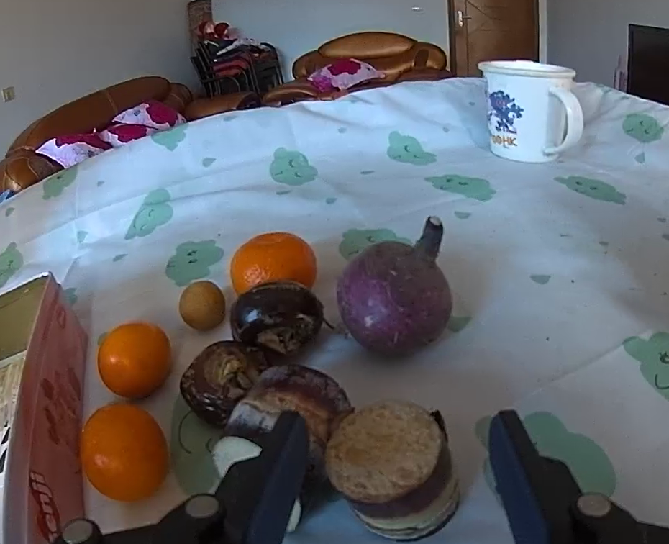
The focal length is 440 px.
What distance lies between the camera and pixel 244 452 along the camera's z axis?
124 mm

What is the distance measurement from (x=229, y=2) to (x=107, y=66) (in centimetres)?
159.9

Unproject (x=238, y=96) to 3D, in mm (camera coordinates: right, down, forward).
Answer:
(-818, -1441, 3364)

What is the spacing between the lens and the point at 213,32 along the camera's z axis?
369.2cm

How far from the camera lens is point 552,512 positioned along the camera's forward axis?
0.210ft

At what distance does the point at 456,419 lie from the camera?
0.156 metres

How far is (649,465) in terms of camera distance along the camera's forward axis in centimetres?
11.7

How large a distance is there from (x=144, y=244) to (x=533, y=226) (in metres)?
0.303

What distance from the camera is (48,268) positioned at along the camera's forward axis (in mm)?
341

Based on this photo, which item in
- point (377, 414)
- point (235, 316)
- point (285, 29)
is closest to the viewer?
point (377, 414)

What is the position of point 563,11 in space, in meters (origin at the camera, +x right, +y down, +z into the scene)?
(1.846, -2.308, 2.925)

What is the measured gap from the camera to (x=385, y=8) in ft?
11.878

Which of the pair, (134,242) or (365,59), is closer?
(134,242)

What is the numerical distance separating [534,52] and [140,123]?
348.7 cm

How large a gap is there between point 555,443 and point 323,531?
0.089 meters

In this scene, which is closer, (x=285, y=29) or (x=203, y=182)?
(x=203, y=182)

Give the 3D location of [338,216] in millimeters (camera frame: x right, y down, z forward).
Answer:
(2, -41, 325)

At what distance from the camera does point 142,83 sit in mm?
3017

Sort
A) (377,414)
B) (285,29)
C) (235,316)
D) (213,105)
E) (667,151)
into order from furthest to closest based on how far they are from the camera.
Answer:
(285,29)
(213,105)
(667,151)
(235,316)
(377,414)

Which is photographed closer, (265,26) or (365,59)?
(365,59)

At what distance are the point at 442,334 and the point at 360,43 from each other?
3843mm

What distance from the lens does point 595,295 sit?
20.5 cm

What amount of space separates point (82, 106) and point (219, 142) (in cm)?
279.2
